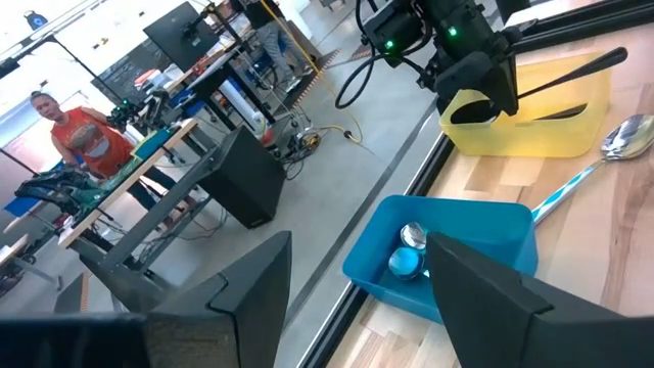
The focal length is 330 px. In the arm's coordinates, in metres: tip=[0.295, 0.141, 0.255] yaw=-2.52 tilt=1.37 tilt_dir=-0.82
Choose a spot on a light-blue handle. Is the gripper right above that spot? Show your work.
Light-blue handle: at (546, 208)
Spot straight below the gripper: below the image
Gap right in the image ≈ 0.117 m
Gap up in the image ≈ 0.206 m
Image right, in the arm's axes = (cos(yaw), sin(yaw)) = (cos(-2.52), sin(-2.52)) = (-0.813, -0.582)
Image up, in the arm's axes = (-sin(yaw), cos(yaw)) = (0.582, -0.813)
Move = gap right · image right + gap up · image up = 0.117 · (-0.813, -0.582) + 0.206 · (0.582, -0.813) = (0.025, -0.236) m
New position = tip + move = (0.295, 0.141) + (0.025, -0.236) = (0.320, -0.095) m
Length of the move = √(0.025² + (-0.236)²) = 0.237 m
Lined up (within 0.02 m)? 0.237 ≥ 0.02, so no
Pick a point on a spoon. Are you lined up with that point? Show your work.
Spoon: at (627, 142)
Spot straight below the gripper: below the image
Gap right in the image ≈ 0.221 m
Gap up in the image ≈ 0.239 m
Image right, in the arm's axes = (cos(yaw), sin(yaw)) = (cos(-2.52), sin(-2.52)) = (-0.813, -0.582)
Image up, in the arm's axes = (-sin(yaw), cos(yaw)) = (0.582, -0.813)
Move = gap right · image right + gap up · image up = 0.221 · (-0.813, -0.582) + 0.239 · (0.582, -0.813) = (-0.041, -0.323) m
New position = tip + move = (0.295, 0.141) + (-0.041, -0.323) = (0.254, -0.182) m
Length of the move = √((-0.041)² + (-0.323)²) = 0.326 m
Lined up (within 0.02 m)? 0.326 ≥ 0.02, so no
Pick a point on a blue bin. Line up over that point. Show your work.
Blue bin: at (492, 225)
Spot straight below the gripper: below the image
Gap right in the image ≈ 0.056 m
Gap up in the image ≈ 0.192 m
Image right, in the arm's axes = (cos(yaw), sin(yaw)) = (cos(-2.52), sin(-2.52)) = (-0.813, -0.582)
Image up, in the arm's axes = (-sin(yaw), cos(yaw)) = (0.582, -0.813)
Move = gap right · image right + gap up · image up = 0.056 · (-0.813, -0.582) + 0.192 · (0.582, -0.813) = (0.066, -0.189) m
New position = tip + move = (0.295, 0.141) + (0.066, -0.189) = (0.361, -0.048) m
Length of the move = √(0.066² + (-0.189)²) = 0.200 m
Already lined up (within 0.02 m)? 0.200 ≥ 0.02, so no
